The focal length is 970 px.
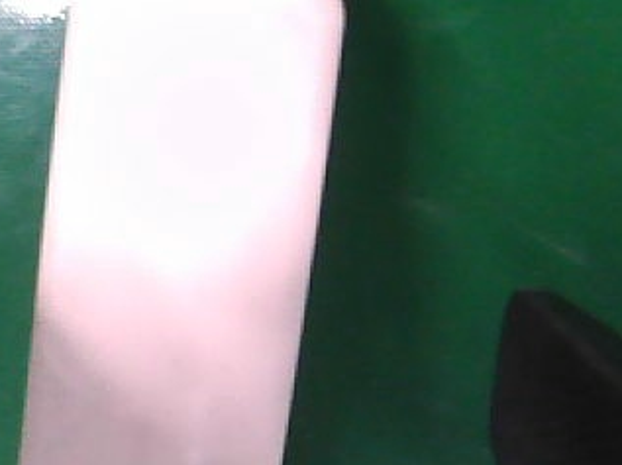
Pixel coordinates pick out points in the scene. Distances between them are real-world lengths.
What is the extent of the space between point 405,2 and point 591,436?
0.350ft

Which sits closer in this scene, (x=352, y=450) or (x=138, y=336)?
(x=138, y=336)

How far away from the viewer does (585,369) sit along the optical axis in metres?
0.105

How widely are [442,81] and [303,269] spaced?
6.2 cm

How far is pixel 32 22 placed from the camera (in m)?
0.181

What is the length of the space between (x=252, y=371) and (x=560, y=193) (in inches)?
3.18

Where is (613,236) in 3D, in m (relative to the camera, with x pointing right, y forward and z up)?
(0.057, 0.197, 0.000)

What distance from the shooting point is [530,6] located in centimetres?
18.4

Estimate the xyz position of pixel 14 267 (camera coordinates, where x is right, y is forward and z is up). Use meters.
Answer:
(-0.061, 0.196, -0.008)

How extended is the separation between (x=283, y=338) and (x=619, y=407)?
5.5cm

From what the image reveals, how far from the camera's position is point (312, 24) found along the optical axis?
0.426ft

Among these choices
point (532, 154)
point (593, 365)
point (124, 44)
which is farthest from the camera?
point (532, 154)

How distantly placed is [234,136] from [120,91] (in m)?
0.017

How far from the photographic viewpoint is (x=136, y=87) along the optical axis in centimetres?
13.1

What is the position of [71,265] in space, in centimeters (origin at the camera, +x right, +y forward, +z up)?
(-3.4, 13.8, -0.5)

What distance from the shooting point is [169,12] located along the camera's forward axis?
0.421ft

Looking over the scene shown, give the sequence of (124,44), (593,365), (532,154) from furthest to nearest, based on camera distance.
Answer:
1. (532,154)
2. (124,44)
3. (593,365)

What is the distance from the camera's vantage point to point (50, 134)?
7.39 inches

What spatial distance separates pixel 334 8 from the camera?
133 mm

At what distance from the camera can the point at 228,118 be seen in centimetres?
13.1

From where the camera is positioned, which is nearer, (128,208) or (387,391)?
(128,208)

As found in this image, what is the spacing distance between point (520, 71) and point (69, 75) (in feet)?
0.297
